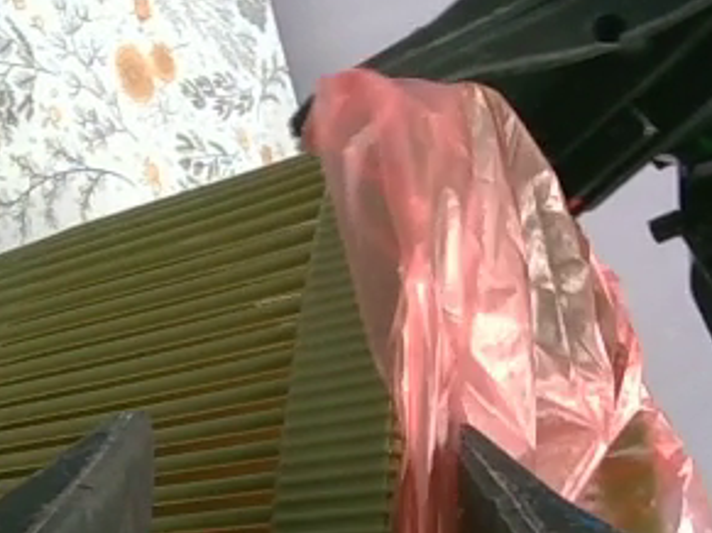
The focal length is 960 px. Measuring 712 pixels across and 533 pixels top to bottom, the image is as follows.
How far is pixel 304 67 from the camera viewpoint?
35.36 inches

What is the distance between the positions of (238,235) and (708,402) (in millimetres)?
747

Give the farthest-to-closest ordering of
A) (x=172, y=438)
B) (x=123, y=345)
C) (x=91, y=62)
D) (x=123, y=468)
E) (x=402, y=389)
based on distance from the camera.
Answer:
(x=91, y=62) > (x=123, y=345) > (x=172, y=438) > (x=402, y=389) > (x=123, y=468)

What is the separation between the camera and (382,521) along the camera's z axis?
0.445 feet

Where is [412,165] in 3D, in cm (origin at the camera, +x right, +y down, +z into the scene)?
(1.0, -1.8, 17.8)

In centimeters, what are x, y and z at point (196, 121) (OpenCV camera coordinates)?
(-11.6, -10.5, 69.7)

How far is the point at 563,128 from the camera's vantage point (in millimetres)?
277

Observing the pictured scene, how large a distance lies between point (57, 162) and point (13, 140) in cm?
3.4

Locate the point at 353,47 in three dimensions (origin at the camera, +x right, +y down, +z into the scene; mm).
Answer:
(-3, -197, 881)

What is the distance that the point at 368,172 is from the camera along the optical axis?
0.176 metres

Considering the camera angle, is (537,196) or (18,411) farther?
(537,196)

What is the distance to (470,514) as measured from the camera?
116 millimetres

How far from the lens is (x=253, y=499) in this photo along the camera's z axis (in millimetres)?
155

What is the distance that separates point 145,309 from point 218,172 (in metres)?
0.522

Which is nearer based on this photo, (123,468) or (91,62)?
(123,468)

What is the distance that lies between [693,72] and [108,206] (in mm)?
391

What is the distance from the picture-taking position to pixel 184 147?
2.203 ft

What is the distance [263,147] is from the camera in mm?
782

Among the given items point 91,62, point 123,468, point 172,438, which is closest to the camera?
point 123,468

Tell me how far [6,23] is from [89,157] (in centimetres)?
8.9

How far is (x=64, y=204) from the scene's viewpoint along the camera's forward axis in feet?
1.777

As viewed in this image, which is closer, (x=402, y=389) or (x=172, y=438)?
(x=402, y=389)

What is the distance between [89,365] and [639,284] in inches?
28.55
